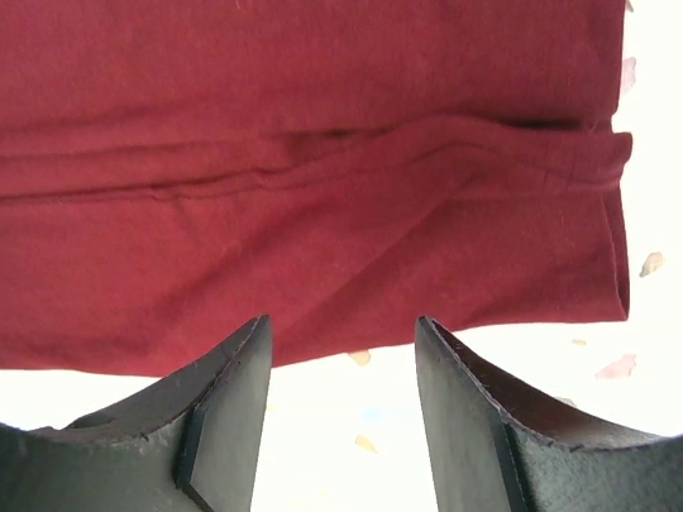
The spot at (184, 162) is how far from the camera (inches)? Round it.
8in
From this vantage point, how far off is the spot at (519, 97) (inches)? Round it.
6in
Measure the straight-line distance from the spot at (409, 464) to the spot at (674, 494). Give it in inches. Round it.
10in
